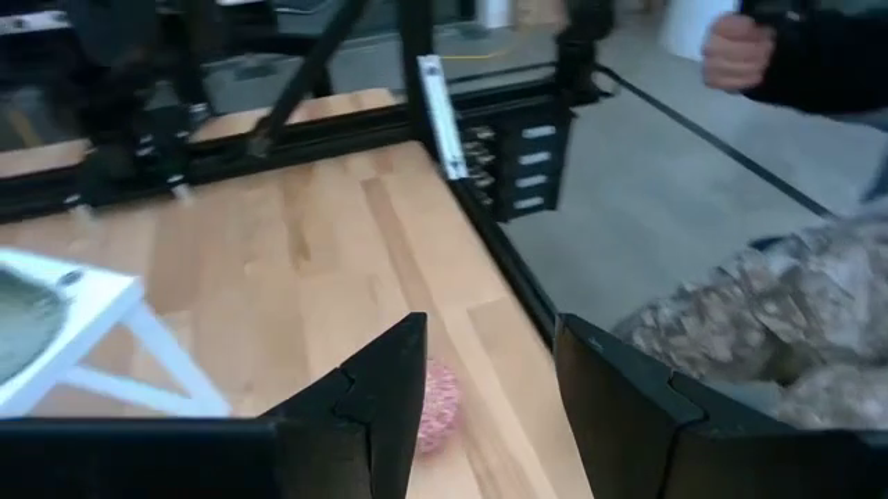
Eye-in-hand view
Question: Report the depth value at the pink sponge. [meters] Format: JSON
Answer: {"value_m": 0.31}

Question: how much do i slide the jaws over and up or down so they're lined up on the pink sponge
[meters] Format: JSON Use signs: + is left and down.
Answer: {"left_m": 0.02, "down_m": 0.16}

